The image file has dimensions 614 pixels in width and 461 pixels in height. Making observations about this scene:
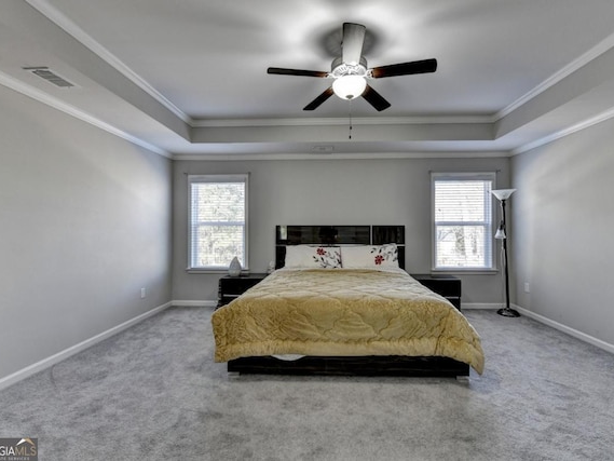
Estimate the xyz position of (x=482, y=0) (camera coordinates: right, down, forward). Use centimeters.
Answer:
(113, -148, 206)

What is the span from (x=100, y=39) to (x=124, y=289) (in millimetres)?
2743

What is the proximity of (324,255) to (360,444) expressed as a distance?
2.85m

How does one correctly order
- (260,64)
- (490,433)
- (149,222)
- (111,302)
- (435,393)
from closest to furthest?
1. (490,433)
2. (435,393)
3. (260,64)
4. (111,302)
5. (149,222)

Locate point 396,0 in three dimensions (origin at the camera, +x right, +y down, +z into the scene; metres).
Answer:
(0.58, -1.48, 2.08)

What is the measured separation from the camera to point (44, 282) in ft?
9.60

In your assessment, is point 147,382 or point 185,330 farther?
point 185,330

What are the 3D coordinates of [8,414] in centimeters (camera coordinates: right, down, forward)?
(-195, 120, 217)

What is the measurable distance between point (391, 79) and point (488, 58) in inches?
33.0

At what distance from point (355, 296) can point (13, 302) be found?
2752 mm

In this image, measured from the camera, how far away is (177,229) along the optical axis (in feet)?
17.0

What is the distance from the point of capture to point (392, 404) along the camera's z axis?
225cm

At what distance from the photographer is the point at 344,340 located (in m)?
2.61

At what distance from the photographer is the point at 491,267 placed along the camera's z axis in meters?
4.82

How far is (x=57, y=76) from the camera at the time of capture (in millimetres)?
2510

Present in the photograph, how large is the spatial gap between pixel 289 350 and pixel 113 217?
269 cm

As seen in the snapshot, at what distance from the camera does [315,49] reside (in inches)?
105

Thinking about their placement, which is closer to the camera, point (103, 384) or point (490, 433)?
point (490, 433)

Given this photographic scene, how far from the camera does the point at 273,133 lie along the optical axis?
4.36 metres

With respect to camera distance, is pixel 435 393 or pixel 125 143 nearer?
pixel 435 393

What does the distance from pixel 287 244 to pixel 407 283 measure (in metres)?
2.13

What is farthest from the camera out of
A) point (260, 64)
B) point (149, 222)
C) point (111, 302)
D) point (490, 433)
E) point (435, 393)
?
point (149, 222)

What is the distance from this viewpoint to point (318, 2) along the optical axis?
2108 mm
